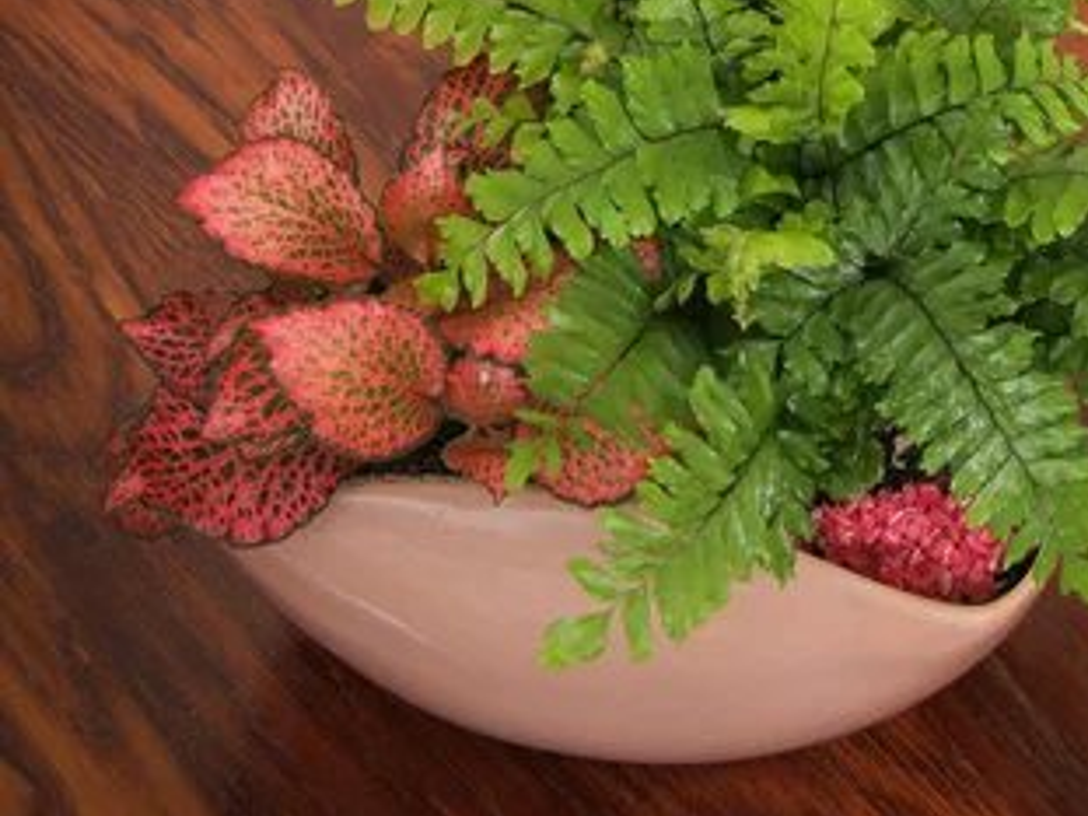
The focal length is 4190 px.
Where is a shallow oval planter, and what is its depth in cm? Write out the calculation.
Position in the image: (512, 583)
Endpoints: (239, 562), (981, 660)
Size in pixels = √((981 − 239)² + (660 − 562)²) = 748 px
Actual size ≈ 19.0 cm
Depth = focal length × actual size / size in pixels = 4190 × 19.0 / 748 = 106.4 cm
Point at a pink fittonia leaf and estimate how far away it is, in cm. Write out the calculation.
Position in the image: (218, 478)
Endpoints: (124, 467), (330, 492)
Size in pixels = √((330 − 124)² + (492 − 467)²) = 208 px
Actual size ≈ 5.1 cm
Depth = focal length × actual size / size in pixels = 4190 × 5.1 / 208 = 102.7 cm
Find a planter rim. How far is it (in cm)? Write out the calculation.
Position in the image: (599, 509)
Endpoints: (229, 544), (1033, 586)
Size in pixels = √((1033 − 229)² + (586 − 544)²) = 805 px
Actual size ≈ 19.8 cm
Depth = focal length × actual size / size in pixels = 4190 × 19.8 / 805 = 103.1 cm
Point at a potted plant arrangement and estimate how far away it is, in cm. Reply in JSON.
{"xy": [697, 103], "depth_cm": 103.6}
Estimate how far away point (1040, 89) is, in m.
1.024
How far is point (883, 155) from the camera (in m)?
1.047
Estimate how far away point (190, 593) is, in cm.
118.4
